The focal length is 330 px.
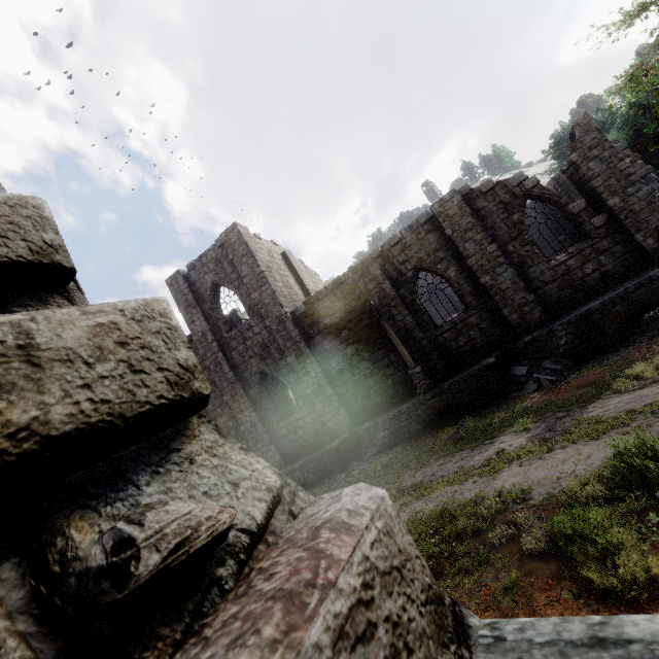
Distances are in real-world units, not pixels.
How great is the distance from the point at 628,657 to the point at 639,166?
2602cm

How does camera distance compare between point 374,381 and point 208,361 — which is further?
point 208,361

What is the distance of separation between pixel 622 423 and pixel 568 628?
880cm

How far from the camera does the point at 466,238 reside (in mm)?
14570

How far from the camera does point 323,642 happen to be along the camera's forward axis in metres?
0.61

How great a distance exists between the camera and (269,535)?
38.2 inches

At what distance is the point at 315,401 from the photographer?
17250 mm

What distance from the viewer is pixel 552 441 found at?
7867mm

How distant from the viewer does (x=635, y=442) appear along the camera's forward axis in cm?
601

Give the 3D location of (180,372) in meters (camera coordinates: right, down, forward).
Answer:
(-0.54, 0.15, 1.19)

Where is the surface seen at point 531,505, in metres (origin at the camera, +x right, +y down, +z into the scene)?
(3.93, 3.41, 6.41)

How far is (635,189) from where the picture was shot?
12.6m

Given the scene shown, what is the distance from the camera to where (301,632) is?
0.60 meters

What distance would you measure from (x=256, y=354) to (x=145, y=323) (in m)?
17.8

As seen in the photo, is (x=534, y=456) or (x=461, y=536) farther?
(x=534, y=456)

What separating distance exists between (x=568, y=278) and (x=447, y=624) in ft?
53.6

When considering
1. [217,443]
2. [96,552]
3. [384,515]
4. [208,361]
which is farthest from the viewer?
[208,361]

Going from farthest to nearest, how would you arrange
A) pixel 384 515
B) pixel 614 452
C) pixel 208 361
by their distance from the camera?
1. pixel 208 361
2. pixel 614 452
3. pixel 384 515

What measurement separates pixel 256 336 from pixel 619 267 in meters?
16.8

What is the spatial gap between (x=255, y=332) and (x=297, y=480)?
8042 millimetres

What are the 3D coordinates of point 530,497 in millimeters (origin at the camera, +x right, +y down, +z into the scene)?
(4040, 3379, 6613)

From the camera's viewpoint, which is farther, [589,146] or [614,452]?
[589,146]

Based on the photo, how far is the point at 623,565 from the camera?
4.28 metres
